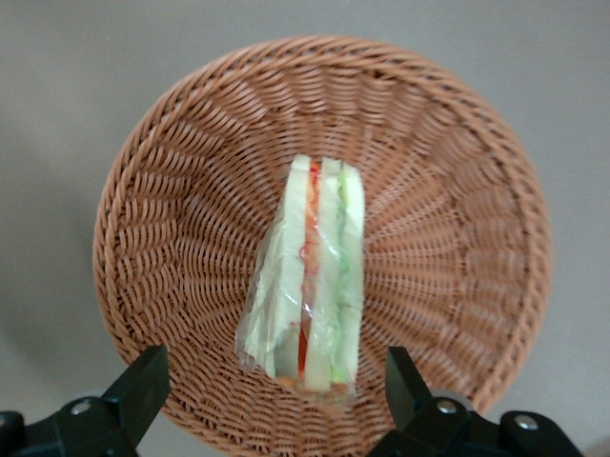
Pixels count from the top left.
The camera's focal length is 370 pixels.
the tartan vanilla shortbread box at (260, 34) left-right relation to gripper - tartan vanilla shortbread box not found
the basket at (448, 238) distance (gripper tips) - 0.16 m
